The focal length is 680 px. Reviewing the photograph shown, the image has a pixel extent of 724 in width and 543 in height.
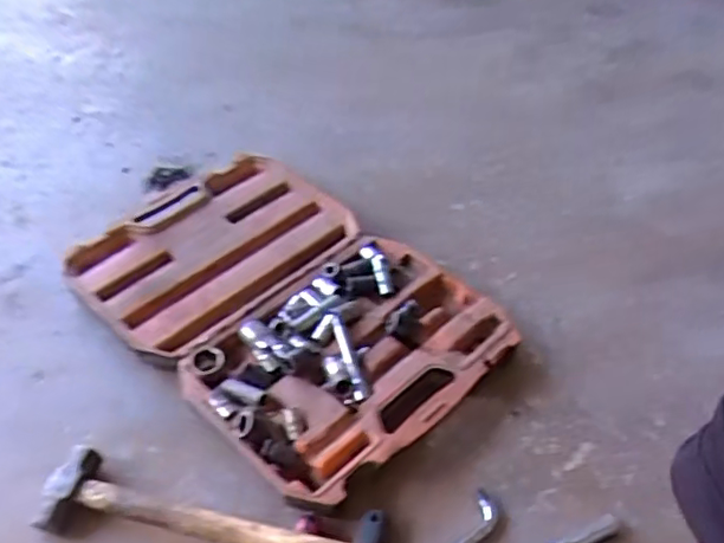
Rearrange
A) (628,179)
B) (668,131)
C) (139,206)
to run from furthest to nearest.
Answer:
(668,131), (628,179), (139,206)

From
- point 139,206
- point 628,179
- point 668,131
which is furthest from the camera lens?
point 668,131

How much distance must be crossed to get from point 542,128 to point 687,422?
2.099 feet

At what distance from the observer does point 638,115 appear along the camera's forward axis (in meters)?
1.38

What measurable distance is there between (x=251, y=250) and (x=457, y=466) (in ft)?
1.44

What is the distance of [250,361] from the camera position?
33.76 inches

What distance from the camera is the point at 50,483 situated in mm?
741

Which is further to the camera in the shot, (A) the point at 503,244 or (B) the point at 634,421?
(A) the point at 503,244

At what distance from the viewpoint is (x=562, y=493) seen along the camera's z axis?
31.00 inches

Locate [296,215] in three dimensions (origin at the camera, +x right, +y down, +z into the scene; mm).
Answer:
(-102, -83, 1067)

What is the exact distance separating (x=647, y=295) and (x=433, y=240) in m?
0.33

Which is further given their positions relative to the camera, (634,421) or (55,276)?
(55,276)

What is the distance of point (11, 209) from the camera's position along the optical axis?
1093 mm

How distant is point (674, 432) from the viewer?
0.85m

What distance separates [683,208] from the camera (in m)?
1.18

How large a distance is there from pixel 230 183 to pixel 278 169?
3.21 inches

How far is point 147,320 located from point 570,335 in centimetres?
58.9

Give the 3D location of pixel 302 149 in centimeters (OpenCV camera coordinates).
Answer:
(-10.8, -21.5, 126.1)

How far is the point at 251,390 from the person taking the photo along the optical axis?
817 millimetres

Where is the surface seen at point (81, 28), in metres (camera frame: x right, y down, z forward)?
(-0.602, -0.512, 1.516)

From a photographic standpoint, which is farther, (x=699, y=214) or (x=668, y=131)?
(x=668, y=131)

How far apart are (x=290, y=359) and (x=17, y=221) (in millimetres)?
542

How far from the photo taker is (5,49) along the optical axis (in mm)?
1397
